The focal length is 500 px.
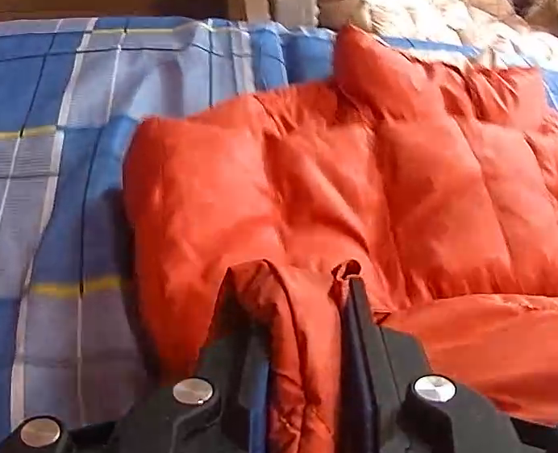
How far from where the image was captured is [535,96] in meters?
0.43

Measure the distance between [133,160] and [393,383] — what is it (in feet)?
0.85

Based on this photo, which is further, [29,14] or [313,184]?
[29,14]

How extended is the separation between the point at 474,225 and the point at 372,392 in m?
0.24

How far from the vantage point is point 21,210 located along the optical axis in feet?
1.11

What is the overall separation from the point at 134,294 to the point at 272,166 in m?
0.12

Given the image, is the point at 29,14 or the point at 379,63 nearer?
the point at 379,63

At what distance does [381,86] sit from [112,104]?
0.760 feet

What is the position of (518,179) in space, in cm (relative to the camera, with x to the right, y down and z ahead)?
(16.8, -3.0, 32.0)

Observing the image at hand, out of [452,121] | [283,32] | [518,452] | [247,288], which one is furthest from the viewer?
[283,32]

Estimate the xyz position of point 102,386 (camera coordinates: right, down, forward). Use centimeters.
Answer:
(-10.3, 9.5, 26.7)

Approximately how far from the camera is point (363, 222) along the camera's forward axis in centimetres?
30.5

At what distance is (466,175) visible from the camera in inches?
12.35

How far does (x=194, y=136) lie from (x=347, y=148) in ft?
0.34

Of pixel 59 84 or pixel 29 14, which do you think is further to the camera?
pixel 29 14

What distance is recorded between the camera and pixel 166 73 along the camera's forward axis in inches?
17.13

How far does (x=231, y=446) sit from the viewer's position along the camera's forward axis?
74 millimetres

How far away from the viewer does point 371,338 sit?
97mm

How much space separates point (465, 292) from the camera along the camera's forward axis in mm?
277

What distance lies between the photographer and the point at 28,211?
0.34 meters

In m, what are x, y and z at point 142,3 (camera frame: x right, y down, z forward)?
(-0.439, -0.691, 1.409)

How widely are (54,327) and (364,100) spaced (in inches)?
11.46

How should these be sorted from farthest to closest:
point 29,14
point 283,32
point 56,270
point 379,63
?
point 29,14 → point 283,32 → point 379,63 → point 56,270
